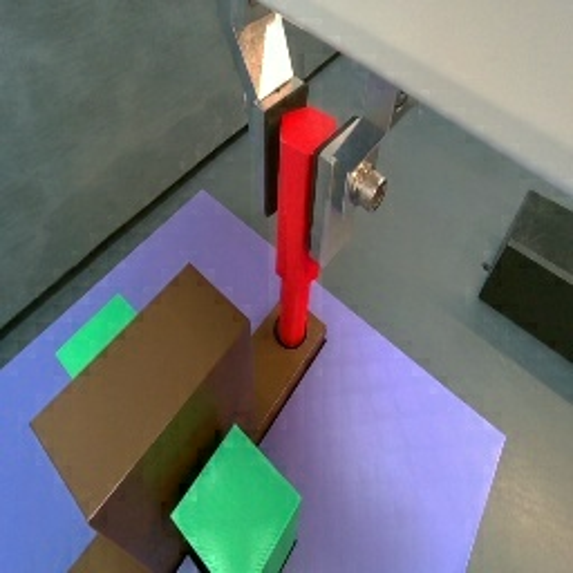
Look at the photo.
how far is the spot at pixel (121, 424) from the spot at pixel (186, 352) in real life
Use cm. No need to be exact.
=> Close to 2 cm.
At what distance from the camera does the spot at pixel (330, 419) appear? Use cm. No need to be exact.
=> Its depth is about 18 cm.
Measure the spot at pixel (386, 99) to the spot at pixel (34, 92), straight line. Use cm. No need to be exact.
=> I'd say 30 cm.
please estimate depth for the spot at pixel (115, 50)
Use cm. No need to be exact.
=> The spot at pixel (115, 50) sits about 31 cm away.
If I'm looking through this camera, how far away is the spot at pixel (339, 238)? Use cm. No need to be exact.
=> It's about 14 cm away.
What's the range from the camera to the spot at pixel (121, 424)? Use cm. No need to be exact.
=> The depth is 10 cm.
